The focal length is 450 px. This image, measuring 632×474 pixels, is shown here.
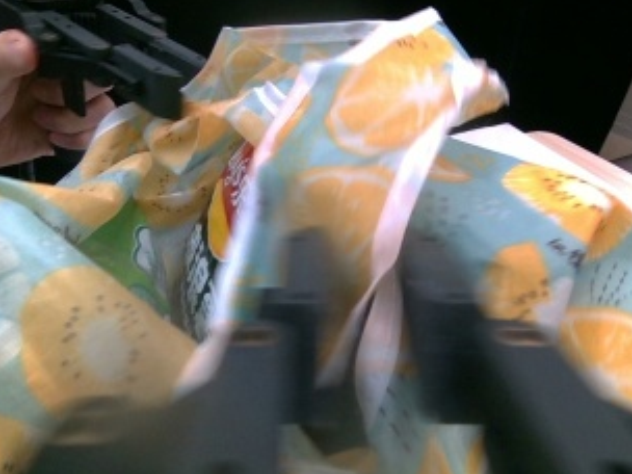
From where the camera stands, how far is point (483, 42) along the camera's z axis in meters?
1.425

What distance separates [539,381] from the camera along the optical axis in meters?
0.059

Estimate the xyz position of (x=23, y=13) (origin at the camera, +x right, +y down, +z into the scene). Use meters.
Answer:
(-0.143, -0.109, 0.220)

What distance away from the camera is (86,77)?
0.225 metres

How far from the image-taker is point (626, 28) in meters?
1.073

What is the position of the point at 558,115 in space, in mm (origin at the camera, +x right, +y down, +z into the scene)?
(714, -359, 1318)

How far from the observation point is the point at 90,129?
28.4 cm

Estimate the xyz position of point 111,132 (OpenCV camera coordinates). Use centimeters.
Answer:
(-10.3, -5.3, 22.7)

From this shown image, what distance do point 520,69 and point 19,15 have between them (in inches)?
57.32

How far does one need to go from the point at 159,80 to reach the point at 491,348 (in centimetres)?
18.9

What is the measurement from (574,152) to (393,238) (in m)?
0.560

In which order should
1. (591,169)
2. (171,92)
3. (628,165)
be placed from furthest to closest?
(628,165)
(591,169)
(171,92)

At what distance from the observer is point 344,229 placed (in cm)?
9.4

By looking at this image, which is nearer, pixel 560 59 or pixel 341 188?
pixel 341 188

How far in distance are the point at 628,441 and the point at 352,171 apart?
67 millimetres

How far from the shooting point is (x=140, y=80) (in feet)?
0.691

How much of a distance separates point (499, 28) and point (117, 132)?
146.4 centimetres

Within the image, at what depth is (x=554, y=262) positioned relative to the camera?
101 mm

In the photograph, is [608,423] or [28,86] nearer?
[608,423]

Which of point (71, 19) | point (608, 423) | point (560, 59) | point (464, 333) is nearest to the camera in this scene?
point (608, 423)

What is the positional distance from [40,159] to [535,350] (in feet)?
1.111

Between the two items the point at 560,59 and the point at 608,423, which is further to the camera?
the point at 560,59

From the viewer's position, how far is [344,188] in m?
0.097
